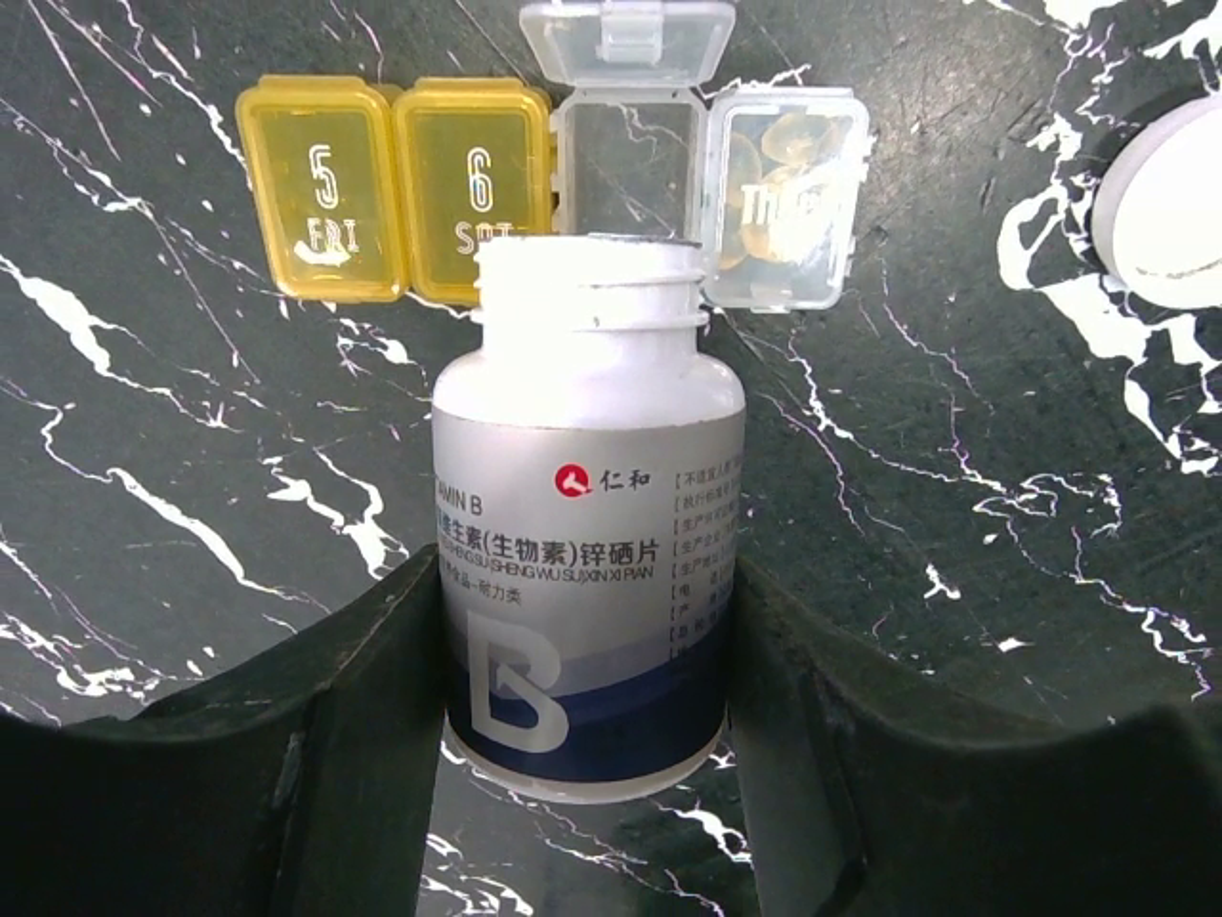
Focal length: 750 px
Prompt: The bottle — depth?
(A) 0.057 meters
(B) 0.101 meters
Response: (B)

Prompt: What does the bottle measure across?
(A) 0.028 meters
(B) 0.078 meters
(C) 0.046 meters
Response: (C)

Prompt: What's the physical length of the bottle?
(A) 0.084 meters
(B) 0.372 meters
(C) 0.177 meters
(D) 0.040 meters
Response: (A)

